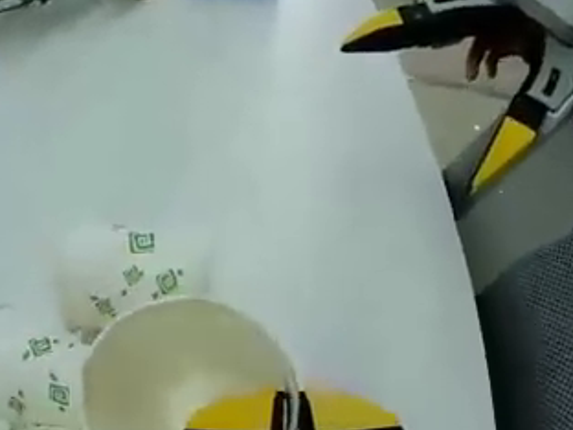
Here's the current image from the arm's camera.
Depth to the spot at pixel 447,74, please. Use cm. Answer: 213.4
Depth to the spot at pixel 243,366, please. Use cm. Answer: 12.4
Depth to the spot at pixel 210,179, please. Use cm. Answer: 32.9
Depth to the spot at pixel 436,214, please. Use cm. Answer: 32.2
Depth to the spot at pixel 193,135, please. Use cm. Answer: 36.6
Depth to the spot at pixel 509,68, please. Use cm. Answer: 236.6
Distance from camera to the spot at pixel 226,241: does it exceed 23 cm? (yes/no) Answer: Yes
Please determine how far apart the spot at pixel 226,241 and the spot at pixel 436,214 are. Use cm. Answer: 17.9
